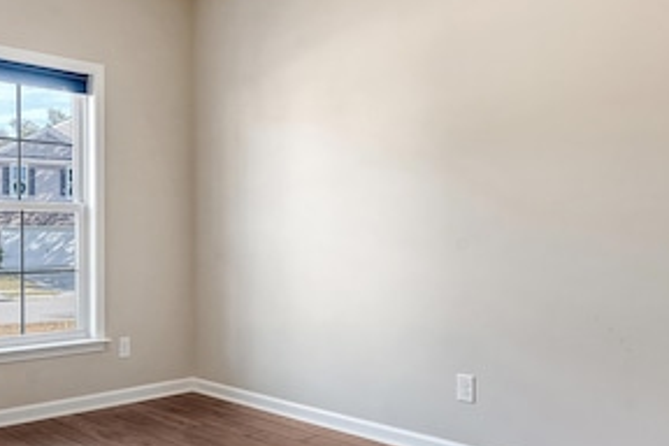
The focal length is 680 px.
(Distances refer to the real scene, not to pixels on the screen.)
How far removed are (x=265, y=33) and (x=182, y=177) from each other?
110 cm

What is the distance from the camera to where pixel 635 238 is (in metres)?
2.92

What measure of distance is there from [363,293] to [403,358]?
1.31 ft

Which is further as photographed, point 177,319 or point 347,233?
point 177,319

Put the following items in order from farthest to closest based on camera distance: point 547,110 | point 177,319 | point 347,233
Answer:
point 177,319 > point 347,233 > point 547,110

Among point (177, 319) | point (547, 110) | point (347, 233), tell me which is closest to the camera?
point (547, 110)

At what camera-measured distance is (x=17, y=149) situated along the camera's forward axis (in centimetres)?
375

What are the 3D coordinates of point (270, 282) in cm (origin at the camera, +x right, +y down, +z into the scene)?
(-41, 36, 417)

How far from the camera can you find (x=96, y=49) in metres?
4.06

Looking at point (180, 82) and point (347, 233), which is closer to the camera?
point (347, 233)

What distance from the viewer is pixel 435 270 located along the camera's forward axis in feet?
11.3

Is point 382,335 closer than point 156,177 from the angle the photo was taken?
Yes

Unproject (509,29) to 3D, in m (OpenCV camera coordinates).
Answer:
(0.74, -0.85, 3.26)

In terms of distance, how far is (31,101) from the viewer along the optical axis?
3.82 m

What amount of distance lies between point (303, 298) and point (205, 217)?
1.00 meters

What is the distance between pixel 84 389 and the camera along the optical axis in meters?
3.93

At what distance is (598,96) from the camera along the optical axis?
3023mm

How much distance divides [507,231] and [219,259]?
1.95 metres

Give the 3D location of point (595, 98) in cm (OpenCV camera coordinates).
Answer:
(102, -50, 303)

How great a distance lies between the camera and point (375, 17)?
12.2 ft

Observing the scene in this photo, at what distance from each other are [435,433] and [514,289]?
82 cm

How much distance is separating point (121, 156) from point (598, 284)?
2.76 metres

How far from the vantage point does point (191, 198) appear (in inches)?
182
